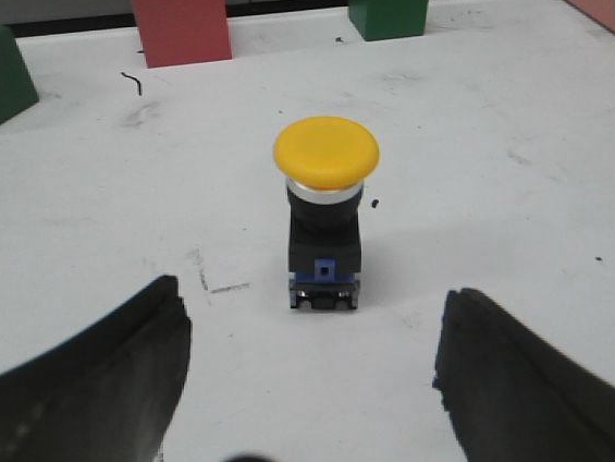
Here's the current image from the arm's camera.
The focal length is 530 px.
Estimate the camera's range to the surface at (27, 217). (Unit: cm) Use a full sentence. The surface at (27, 217) is at a depth of 26.7 cm.
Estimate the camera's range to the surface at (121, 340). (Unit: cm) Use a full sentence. The surface at (121, 340) is at a depth of 8.7 cm.
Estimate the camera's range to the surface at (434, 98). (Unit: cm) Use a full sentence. The surface at (434, 98) is at a depth of 34.4 cm.
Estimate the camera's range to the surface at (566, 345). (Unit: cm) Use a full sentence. The surface at (566, 345) is at a depth of 21.5 cm.
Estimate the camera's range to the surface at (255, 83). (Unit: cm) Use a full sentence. The surface at (255, 83) is at a depth of 35.7 cm.
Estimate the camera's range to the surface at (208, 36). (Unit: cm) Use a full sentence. The surface at (208, 36) is at a depth of 36.3 cm.
